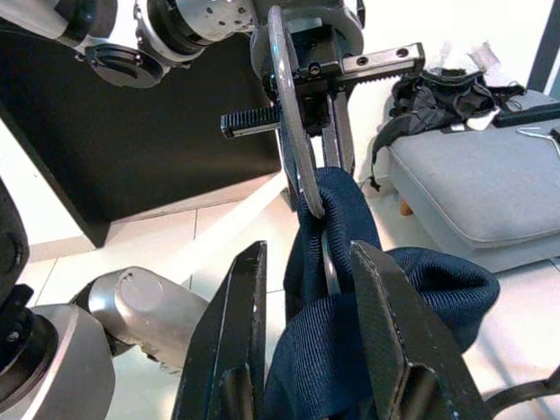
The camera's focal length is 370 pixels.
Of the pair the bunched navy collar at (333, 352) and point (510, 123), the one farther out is point (510, 123).
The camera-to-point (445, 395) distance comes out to 6.2 cm.
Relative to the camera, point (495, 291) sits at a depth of 11.6 cm.
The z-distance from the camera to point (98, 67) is 31.1 cm.
